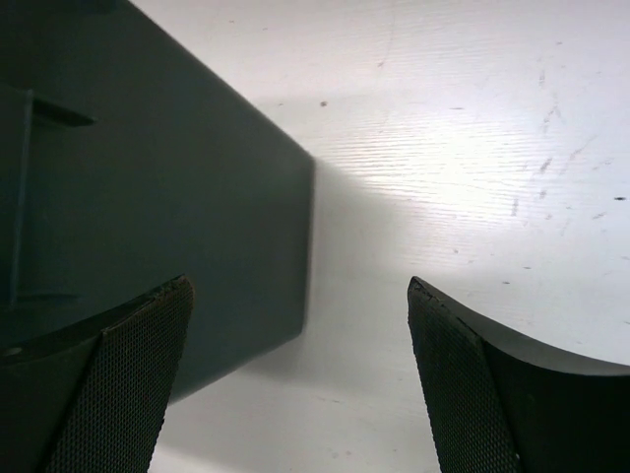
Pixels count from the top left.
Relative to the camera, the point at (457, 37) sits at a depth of 38.0 cm.
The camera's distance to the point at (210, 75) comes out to 25.6 cm.
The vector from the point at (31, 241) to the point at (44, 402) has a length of 9.9 cm.
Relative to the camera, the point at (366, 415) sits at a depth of 39.4 cm.
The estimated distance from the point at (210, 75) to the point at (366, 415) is 34.3 cm.
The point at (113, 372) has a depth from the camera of 9.3 cm.
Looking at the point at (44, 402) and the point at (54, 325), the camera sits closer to the point at (44, 402).
